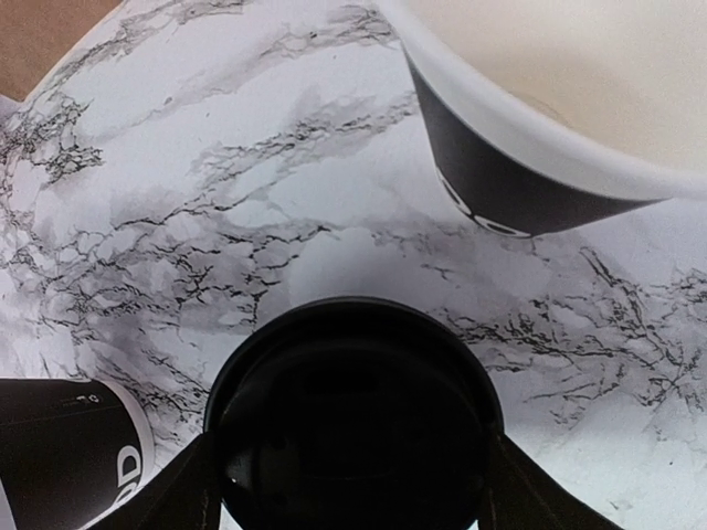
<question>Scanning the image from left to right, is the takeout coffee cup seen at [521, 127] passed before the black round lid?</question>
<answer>No</answer>
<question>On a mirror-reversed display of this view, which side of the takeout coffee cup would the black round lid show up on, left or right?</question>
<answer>Right</answer>
